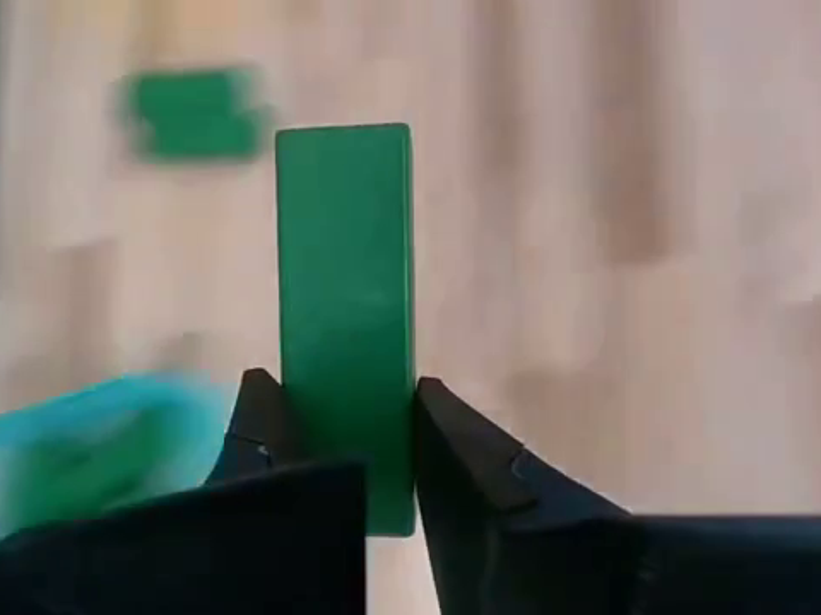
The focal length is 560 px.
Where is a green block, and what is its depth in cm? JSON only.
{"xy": [341, 163], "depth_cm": 9.6}
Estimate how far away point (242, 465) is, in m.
0.067
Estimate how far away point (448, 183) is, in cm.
28.0
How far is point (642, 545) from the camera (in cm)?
3.5
